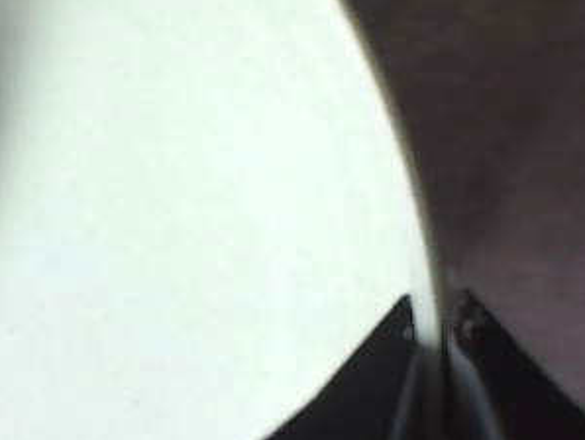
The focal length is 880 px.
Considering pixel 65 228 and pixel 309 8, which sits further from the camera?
pixel 65 228

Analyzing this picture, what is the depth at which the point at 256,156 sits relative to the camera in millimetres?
158

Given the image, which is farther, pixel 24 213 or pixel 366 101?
pixel 24 213

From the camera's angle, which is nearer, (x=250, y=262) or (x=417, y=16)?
(x=250, y=262)

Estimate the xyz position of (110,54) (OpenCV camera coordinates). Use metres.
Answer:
(-0.034, -0.032, 0.175)

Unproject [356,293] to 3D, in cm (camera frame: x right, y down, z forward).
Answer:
(1.1, 1.2, 15.0)

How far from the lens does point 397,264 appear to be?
143 millimetres

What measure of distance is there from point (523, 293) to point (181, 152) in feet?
0.237

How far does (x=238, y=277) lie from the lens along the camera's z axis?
6.55 inches

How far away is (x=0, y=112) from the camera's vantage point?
200mm

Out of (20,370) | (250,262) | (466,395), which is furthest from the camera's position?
(20,370)

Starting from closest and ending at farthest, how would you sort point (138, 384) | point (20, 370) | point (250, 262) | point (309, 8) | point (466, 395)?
1. point (466, 395)
2. point (309, 8)
3. point (250, 262)
4. point (138, 384)
5. point (20, 370)

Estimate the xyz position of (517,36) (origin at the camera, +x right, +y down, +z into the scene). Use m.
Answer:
(0.046, -0.038, 0.176)

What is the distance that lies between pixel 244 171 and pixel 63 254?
54 millimetres

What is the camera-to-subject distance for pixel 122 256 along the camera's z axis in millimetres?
185

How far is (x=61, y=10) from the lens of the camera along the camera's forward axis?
18.0 centimetres

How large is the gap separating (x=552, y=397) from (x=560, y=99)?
90mm

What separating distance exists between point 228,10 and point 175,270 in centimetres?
5.2

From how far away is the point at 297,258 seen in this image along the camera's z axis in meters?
0.157

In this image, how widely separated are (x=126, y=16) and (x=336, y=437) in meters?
0.104

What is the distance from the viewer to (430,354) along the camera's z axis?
11.5 centimetres

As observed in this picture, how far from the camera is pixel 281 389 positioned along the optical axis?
0.163m

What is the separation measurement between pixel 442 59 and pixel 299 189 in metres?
0.052
